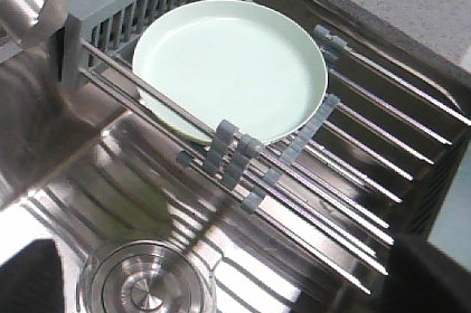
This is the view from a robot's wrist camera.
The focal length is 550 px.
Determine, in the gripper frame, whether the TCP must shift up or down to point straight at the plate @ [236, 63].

down

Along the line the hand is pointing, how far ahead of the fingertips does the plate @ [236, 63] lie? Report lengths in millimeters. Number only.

439

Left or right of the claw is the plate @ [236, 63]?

right

